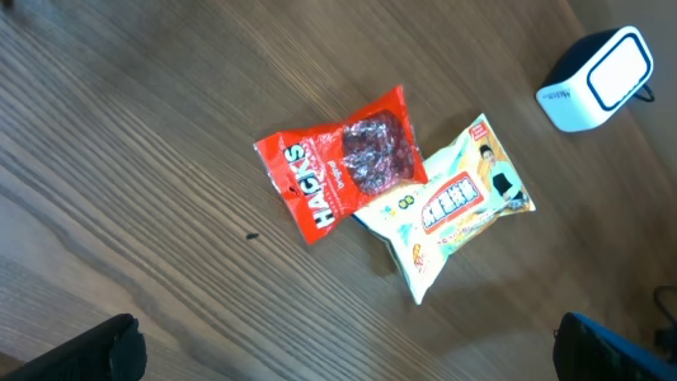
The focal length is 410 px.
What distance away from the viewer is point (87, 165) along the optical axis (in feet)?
1.148

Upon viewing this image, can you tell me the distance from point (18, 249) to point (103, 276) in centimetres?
6.5

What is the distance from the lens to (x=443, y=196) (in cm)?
47.5

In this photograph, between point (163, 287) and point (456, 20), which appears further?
point (456, 20)

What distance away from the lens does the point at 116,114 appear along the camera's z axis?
35.5cm

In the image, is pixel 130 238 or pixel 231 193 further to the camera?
pixel 231 193

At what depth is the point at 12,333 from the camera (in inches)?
13.36

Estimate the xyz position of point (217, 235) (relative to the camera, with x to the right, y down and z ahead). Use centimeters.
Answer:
(-11.6, 4.3, 40.0)

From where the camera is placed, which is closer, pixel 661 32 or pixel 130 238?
pixel 130 238

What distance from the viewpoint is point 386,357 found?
49.5 centimetres

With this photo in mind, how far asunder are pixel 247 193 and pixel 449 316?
0.309 m

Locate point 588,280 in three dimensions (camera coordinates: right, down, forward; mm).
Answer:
(403, 144, 647)

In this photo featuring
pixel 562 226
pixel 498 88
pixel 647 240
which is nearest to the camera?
pixel 498 88

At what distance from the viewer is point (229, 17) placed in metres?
0.386

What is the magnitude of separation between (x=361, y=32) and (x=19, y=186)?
1.126 ft

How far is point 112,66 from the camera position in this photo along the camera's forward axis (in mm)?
351

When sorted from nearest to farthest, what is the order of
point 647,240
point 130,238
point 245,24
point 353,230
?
point 130,238
point 245,24
point 353,230
point 647,240

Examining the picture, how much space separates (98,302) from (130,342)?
0.322 meters

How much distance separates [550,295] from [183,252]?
0.525 metres

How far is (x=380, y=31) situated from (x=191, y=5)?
0.196 m

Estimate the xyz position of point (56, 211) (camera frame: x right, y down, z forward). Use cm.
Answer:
(-23.3, 1.7, 34.4)

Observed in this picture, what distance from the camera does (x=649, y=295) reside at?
28.57 inches

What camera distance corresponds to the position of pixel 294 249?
43.3cm
